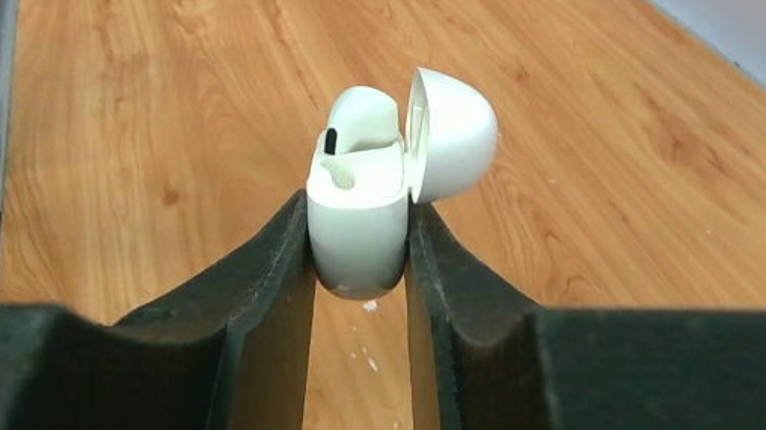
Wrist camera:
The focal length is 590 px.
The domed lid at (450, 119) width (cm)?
About 1.9 cm across.
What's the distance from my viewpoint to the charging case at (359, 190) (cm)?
Estimated at 11.4 cm.
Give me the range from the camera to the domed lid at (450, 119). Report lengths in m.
Roughly 0.113 m from the viewpoint.
